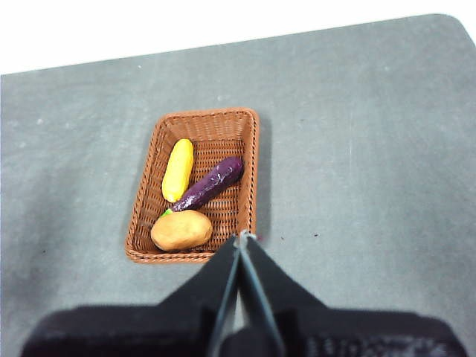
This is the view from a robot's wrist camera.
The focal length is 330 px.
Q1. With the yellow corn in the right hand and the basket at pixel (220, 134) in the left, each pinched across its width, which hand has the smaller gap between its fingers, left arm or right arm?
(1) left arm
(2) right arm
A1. (2)

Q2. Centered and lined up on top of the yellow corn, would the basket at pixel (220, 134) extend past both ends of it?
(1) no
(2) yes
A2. (2)

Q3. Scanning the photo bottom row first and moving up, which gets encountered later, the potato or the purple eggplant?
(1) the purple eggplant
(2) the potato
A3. (1)

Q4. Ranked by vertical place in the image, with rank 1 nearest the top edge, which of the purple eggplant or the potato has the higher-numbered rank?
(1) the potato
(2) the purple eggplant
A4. (1)

